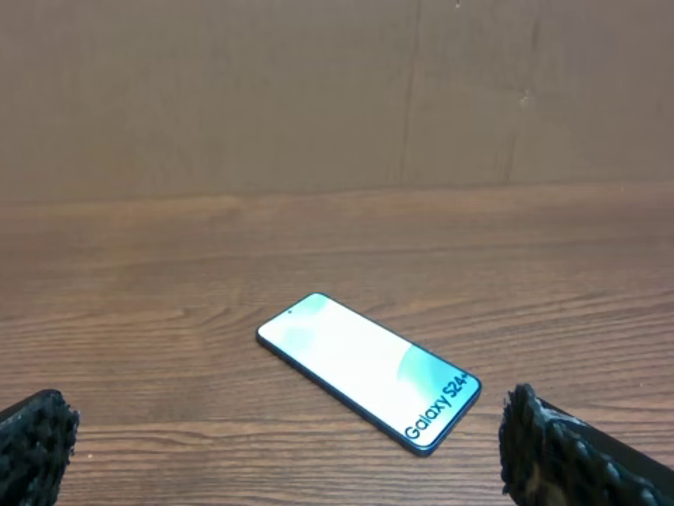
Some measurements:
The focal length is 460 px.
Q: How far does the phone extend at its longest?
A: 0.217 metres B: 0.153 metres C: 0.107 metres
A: B
